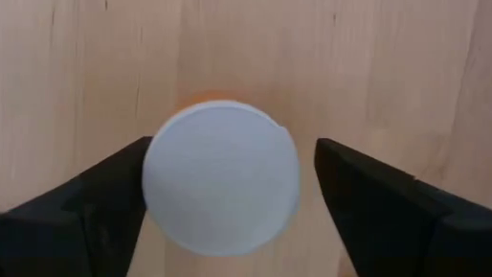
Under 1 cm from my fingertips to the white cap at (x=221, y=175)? no
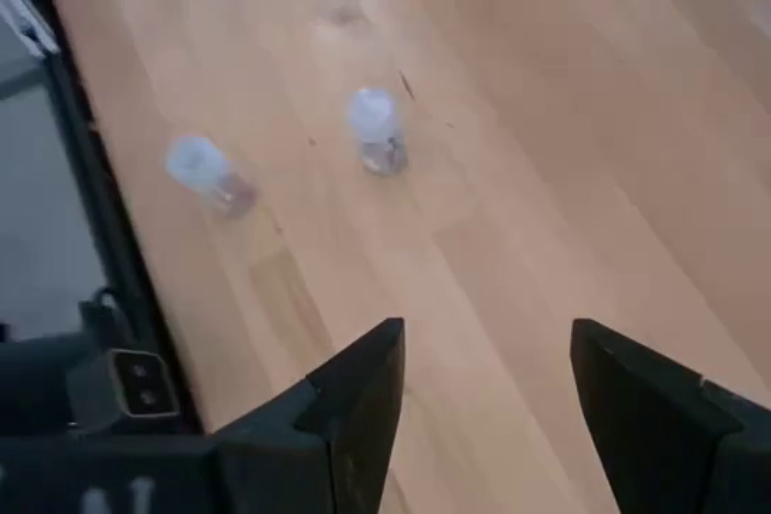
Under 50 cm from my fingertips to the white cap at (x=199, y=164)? yes
